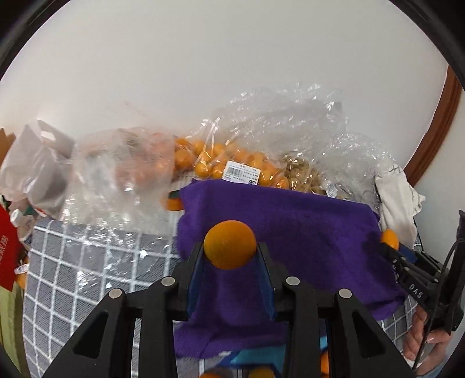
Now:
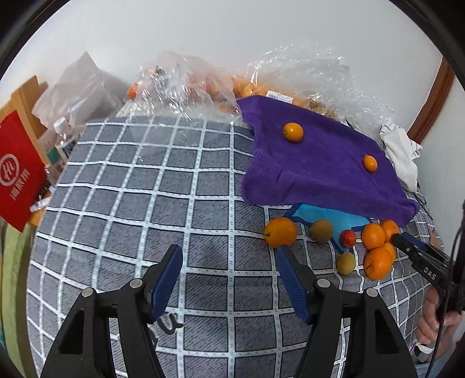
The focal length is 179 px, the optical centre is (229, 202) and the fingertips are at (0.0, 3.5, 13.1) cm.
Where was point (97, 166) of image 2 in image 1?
[49, 289]
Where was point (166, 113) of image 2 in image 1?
[97, 225]
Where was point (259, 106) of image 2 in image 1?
[205, 204]
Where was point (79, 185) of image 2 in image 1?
[40, 306]
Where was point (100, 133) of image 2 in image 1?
[46, 243]
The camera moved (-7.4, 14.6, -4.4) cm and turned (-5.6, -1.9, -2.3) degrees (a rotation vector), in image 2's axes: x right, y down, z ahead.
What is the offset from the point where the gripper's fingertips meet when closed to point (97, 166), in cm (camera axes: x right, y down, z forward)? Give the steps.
Match in image 1: (49, 289)
Lens distortion: too large to triangulate
Depth ≈ 19.0 cm
Right of the camera ≈ -17.9 cm
Down from the camera ≈ -4.9 cm
From the fingertips = (right, down, depth) - fingertips = (-17.9, -4.9, 19.0) - (0.0, 3.5, 13.1) = (-17.9, -8.4, 5.9) cm
Between the fingers? no
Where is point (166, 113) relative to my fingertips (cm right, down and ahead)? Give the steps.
Match in image 1: (97, 225)
Lens distortion: too large to triangulate
Depth ≈ 24.5 cm
Right of the camera ≈ -10.0 cm
Down from the camera ≈ -14.0 cm
From the fingertips = (right, down, depth) - fingertips = (-10.0, -14.0, 24.5) - (0.0, 3.5, 13.1) = (-10.0, -17.5, 11.4) cm
Between the fingers? no
